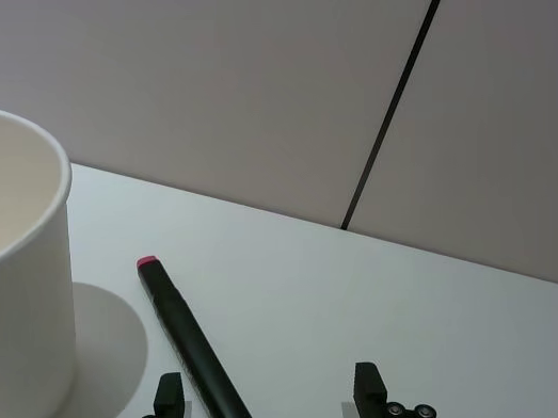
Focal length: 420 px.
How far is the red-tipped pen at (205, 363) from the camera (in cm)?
19.7
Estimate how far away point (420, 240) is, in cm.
30.6
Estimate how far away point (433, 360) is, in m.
0.235
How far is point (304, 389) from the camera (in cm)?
21.3
